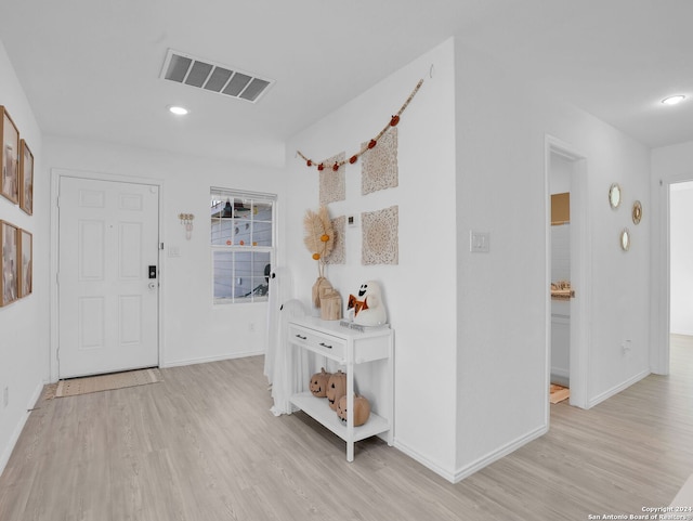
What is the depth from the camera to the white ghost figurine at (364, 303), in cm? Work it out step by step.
Opposite edges: (368, 280), (368, 326)
Physical size across the view: about 28.2 cm
Apparent size = 326 - 280 = 46 px
Focal length: about 400 px
Distance = focal length * physical size / apparent size = 400 * 28.2 / 46 = 245.2 cm
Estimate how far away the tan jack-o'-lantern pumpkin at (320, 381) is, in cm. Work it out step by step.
Opposite edges: (323, 367), (317, 397)
Physical size across the view: about 22.2 cm
Apparent size = sqrt((323 - 317)^2 + (397 - 367)^2) = 31 px
Distance = focal length * physical size / apparent size = 400 * 22.2 / 31 = 286.5 cm
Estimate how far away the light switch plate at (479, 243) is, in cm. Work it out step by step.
Opposite edges: (479, 231), (479, 253)
Physical size across the view: about 12.2 cm
Apparent size = 253 - 231 = 22 px
Distance = focal length * physical size / apparent size = 400 * 12.2 / 22 = 221.8 cm
